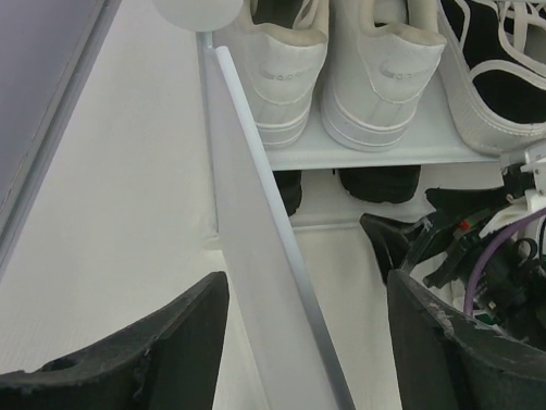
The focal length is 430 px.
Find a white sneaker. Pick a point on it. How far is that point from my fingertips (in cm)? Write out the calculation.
Where the fingertips would meet: at (305, 279), depth ≈ 14.9 cm
White sneaker: at (386, 46), depth ≈ 25.9 cm
Ahead = object depth − fingertip depth = 25.9 − 14.9 = 11.0 cm
Right of the fingertips ≈ 4.8 cm
Down from the fingertips ≈ -12.8 cm
Distance = √(ahead² + right² + down²) = √(11.0² + 4.8² + (-12.8)²) = 17.5 cm
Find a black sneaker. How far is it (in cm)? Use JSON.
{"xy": [507, 64], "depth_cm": 32.4}
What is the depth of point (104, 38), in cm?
53.0
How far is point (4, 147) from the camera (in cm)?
46.6
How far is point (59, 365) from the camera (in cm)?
7.3
